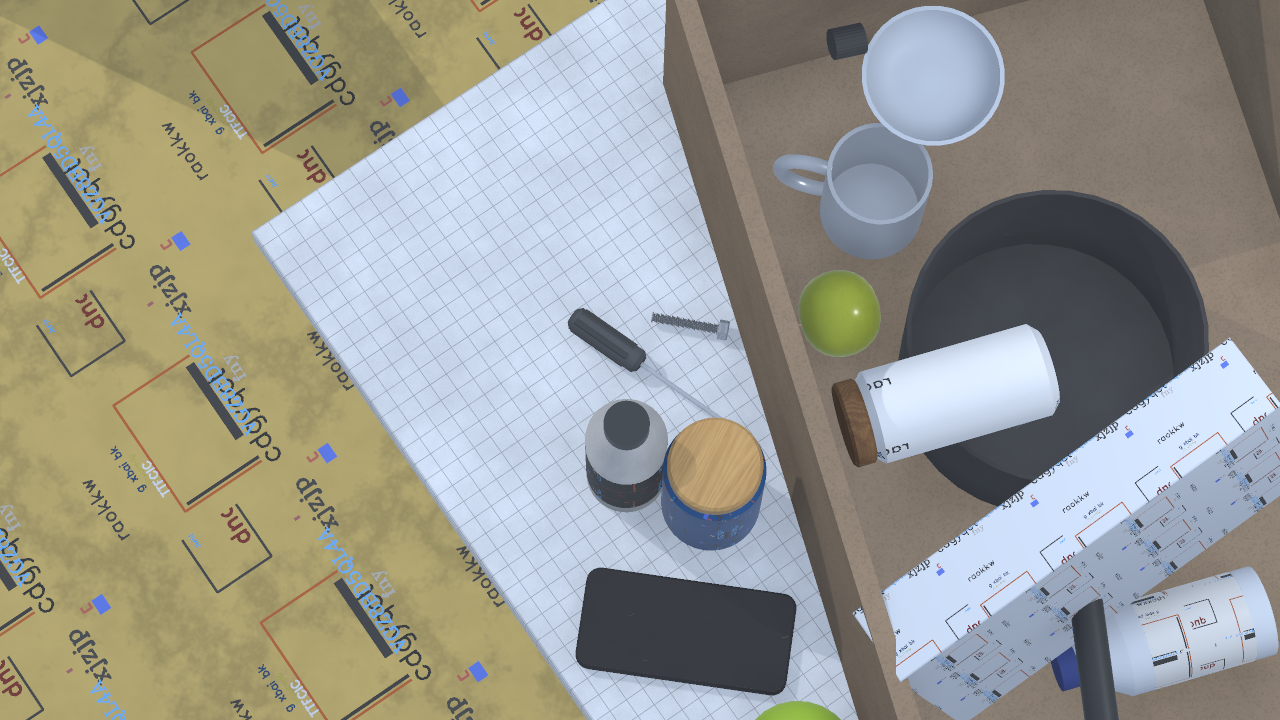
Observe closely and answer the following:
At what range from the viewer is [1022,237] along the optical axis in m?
2.419

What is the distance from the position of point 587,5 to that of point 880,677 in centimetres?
143.6

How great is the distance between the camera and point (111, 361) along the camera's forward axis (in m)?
3.389

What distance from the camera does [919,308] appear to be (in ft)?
7.945

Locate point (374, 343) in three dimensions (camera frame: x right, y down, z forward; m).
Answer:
(-0.184, -0.011, 2.423)

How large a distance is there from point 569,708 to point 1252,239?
1.082 m

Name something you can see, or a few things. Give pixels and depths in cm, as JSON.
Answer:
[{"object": "jar", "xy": [712, 484], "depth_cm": 226.9}, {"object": "pot", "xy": [1092, 329], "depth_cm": 242.1}]

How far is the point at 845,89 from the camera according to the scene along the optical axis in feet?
8.091

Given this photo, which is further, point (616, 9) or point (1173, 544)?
point (616, 9)

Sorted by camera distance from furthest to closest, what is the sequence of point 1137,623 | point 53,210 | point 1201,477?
point 53,210 > point 1137,623 > point 1201,477

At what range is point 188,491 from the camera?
3.359 m

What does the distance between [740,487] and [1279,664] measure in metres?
0.402

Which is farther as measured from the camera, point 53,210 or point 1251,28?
point 53,210

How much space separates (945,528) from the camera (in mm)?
2391

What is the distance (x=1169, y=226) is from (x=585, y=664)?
512mm

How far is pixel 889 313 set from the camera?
95.55 inches

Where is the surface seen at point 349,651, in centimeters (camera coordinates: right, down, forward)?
(-27.6, 27.7, 332.2)

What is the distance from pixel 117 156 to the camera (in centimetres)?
343.9
